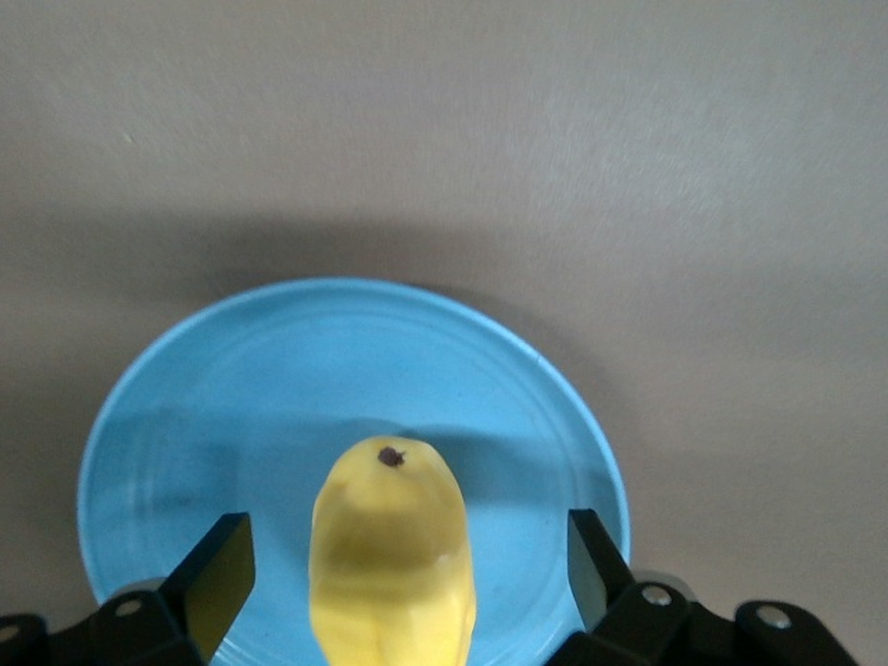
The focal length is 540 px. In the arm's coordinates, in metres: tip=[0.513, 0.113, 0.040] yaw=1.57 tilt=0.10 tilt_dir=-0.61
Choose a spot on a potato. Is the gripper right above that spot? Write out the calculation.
Potato: pixel (396, 555)
Where the gripper would land: (411, 530)
Offset right in the picture ≈ -0.002 m
Offset up in the picture ≈ 0.004 m
Picture right, in the arm's axes = (cos(yaw), sin(yaw)) = (cos(1.57), sin(1.57)) = (0.001, 1.000)
Picture up, in the arm's axes = (-sin(yaw), cos(yaw)) = (-1.000, 0.001)
Move = offset right * picture right + offset up * picture up = -0.002 * (0.001, 1.000) + 0.004 * (-1.000, 0.001) = (-0.004, -0.002) m
Target = tip + move = (0.513, 0.113) + (-0.004, -0.002) = (0.509, 0.111) m
Length of the move = sqrt((-0.004)^2 + (-0.002)^2) = 0.004 m
Lined up (within 0.02 m)? 0.004 < 0.02, so yes
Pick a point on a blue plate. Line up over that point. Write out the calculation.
Blue plate: pixel (222, 416)
Where the gripper would land: (411, 530)
Offset right in the picture ≈ -0.073 m
Offset up in the picture ≈ 0.024 m
Picture right, in the arm's axes = (cos(yaw), sin(yaw)) = (cos(1.57), sin(1.57)) = (0.001, 1.000)
Picture up, in the arm's axes = (-sin(yaw), cos(yaw)) = (-1.000, 0.001)
Move = offset right * picture right + offset up * picture up = -0.073 * (0.001, 1.000) + 0.024 * (-1.000, 0.001) = (-0.024, -0.073) m
Target = tip + move = (0.513, 0.113) + (-0.024, -0.073) = (0.489, 0.040) m
Length of the move = sqrt((-0.024)^2 + (-0.073)^2) = 0.077 m
Already lined up (within 0.02 m)? 0.077 >= 0.02, so no
